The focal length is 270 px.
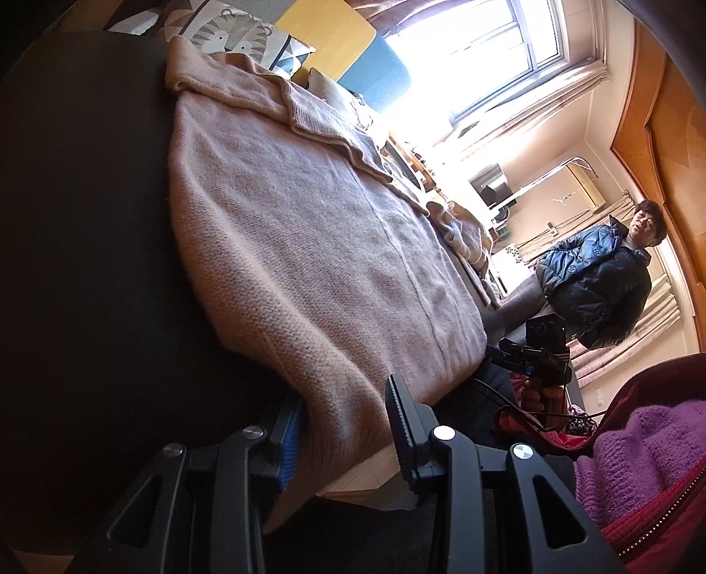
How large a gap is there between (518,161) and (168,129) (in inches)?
122.71

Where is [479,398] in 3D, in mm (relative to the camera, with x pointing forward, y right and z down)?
(412, 227, 152)

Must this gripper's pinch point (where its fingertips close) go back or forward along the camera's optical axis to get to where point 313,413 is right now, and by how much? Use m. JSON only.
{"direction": "back", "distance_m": 0.020}

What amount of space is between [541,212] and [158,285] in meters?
3.49

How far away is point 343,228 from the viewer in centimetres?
23.0

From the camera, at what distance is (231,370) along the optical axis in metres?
0.11

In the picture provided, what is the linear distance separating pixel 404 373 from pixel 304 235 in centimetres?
12.2

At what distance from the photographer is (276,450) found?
0.07 m

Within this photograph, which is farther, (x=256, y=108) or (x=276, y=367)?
(x=256, y=108)

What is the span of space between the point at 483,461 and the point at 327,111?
18.24 inches

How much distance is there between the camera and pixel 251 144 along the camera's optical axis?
0.636 feet

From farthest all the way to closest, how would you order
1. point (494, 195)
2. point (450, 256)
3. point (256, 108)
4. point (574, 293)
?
1. point (494, 195)
2. point (574, 293)
3. point (450, 256)
4. point (256, 108)

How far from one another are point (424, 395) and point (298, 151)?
267mm

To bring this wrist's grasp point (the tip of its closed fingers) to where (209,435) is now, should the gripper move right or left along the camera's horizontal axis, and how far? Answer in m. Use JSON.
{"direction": "left", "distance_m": 0.055}

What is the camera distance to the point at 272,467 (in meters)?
0.07

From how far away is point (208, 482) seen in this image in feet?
0.21

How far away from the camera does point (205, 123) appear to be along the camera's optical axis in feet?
0.53

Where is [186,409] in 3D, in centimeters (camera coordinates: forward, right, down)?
(9.0, -6.3, 3.9)

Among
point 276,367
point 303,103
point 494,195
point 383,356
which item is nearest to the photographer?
point 276,367

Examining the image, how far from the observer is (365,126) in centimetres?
93.0

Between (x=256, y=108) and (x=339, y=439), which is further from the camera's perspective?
(x=256, y=108)

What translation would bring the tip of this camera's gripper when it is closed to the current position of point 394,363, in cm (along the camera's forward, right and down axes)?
(5.9, 3.4, 0.3)

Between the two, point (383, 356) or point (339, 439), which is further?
point (383, 356)

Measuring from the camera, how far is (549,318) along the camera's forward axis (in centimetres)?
37.5

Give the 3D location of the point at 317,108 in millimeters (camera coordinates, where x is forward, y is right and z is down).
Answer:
(316, -44, -292)

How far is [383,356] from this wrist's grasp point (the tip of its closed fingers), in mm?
57

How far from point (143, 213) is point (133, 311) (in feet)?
0.19
